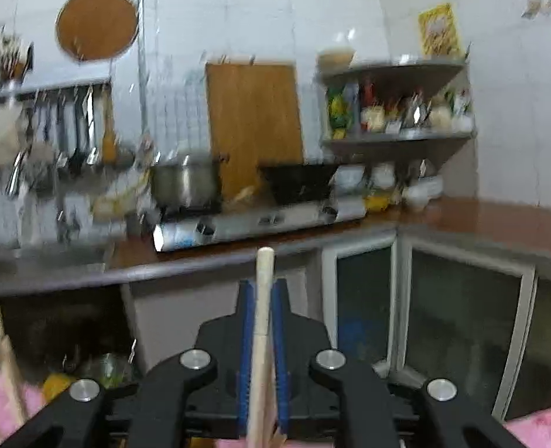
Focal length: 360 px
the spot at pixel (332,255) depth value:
44.6 inches
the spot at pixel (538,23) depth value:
38.3 inches
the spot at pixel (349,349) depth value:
49.1 inches
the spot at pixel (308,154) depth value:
66.6 inches
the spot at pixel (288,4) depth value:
60.9 inches
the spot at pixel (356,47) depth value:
68.1 inches
